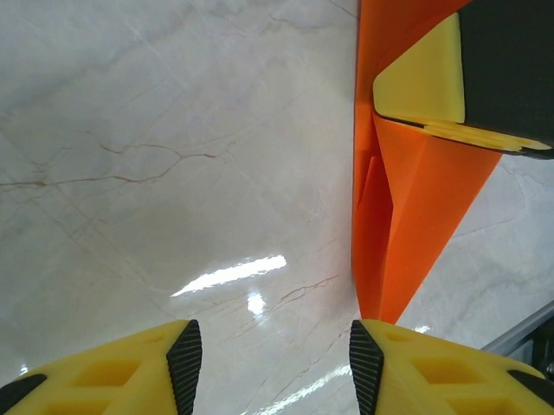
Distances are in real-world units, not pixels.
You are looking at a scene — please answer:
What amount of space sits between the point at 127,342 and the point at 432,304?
0.185 metres

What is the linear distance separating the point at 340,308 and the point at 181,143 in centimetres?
10.6

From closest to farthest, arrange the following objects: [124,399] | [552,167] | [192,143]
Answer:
[124,399] < [192,143] < [552,167]

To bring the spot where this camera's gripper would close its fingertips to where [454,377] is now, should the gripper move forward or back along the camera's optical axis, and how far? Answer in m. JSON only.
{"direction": "back", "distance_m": 0.024}

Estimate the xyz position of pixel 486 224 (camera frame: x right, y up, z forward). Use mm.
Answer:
(142, -10, 224)

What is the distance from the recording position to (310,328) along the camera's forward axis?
0.507 ft

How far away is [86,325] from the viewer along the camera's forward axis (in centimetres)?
10.5

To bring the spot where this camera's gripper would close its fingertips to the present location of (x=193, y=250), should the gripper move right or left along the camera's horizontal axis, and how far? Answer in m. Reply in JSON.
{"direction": "left", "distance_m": 0.028}

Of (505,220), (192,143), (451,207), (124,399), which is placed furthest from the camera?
(505,220)

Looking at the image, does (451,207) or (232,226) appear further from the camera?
(451,207)

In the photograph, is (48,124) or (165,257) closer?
(48,124)

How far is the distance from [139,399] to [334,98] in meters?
0.126

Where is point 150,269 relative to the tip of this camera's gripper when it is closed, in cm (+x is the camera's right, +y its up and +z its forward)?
(-4.1, 1.5, 2.0)

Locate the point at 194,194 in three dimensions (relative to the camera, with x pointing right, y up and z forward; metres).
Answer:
(-0.027, 0.005, 0.117)

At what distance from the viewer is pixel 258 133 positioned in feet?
0.415

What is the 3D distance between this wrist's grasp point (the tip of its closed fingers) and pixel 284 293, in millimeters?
51

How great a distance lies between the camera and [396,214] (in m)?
0.173

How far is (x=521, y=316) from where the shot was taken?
27.6cm

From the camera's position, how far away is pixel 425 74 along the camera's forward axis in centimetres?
11.8

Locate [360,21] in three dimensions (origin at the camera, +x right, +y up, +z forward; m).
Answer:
(0.038, 0.080, 0.143)

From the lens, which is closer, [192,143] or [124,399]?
[124,399]

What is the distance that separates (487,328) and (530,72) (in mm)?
211

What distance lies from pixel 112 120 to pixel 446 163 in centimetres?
16.5

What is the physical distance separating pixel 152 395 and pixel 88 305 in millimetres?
55

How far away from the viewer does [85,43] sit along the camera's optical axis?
0.094 metres

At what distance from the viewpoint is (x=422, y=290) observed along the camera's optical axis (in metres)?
0.197

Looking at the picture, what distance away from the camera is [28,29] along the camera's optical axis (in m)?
0.087
